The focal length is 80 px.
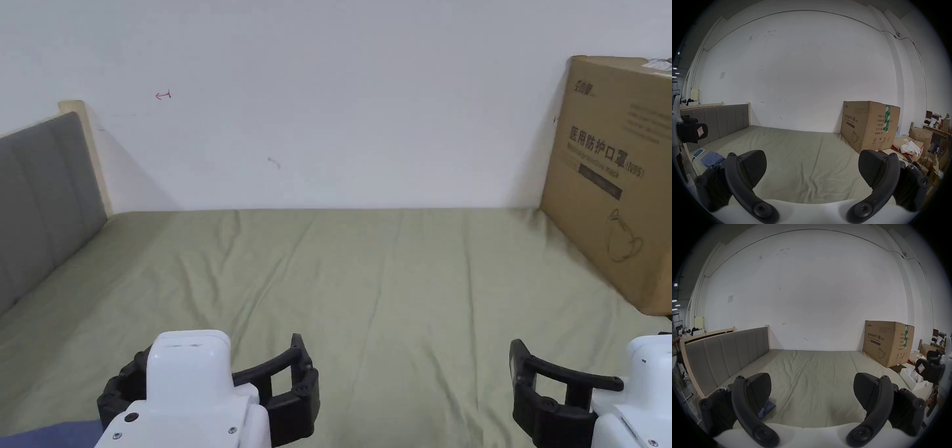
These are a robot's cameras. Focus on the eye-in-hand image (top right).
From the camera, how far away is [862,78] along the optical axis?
112.2cm

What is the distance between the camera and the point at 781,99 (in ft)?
3.804

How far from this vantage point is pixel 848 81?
113.8 centimetres

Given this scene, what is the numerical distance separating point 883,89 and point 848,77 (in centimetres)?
77.4

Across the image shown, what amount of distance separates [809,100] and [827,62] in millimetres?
649

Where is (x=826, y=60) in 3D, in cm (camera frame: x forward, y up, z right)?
(110.3, 80.0, 21.8)

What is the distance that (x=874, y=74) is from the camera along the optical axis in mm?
1103

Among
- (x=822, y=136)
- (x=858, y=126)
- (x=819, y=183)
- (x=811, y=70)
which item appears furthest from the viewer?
(x=811, y=70)

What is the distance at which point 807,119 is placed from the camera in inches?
47.36

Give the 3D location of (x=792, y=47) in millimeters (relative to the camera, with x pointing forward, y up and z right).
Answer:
(1063, 1063, -326)

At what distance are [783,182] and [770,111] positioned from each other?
1061mm

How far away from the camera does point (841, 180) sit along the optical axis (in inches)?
14.11

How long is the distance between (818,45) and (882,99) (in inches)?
57.66

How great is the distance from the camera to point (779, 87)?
1.138 metres

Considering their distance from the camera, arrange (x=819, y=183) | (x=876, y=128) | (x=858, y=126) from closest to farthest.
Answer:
(x=819, y=183)
(x=876, y=128)
(x=858, y=126)

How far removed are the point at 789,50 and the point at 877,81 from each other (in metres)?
1.630

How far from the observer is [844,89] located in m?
1.157

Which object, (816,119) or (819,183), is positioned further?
(816,119)

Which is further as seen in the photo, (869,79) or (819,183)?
(869,79)

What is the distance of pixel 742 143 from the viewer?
58.6 cm

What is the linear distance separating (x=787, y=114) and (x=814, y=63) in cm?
87.2

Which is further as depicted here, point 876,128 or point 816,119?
point 816,119

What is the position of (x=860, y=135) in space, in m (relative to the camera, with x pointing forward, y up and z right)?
(0.683, -0.225, 0.462)
